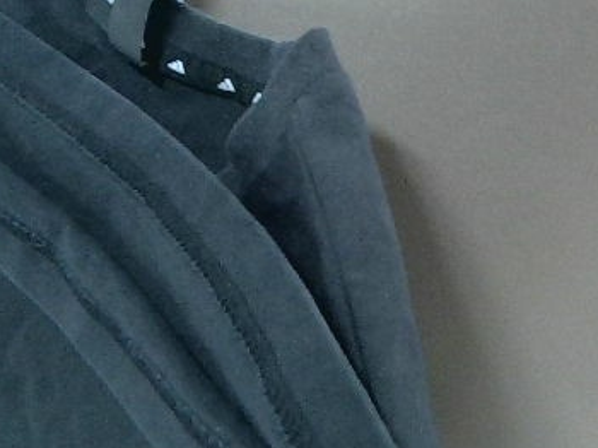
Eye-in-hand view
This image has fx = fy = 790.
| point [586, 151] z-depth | 25.4 cm |
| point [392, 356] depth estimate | 18.9 cm |
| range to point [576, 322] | 25.6 cm |
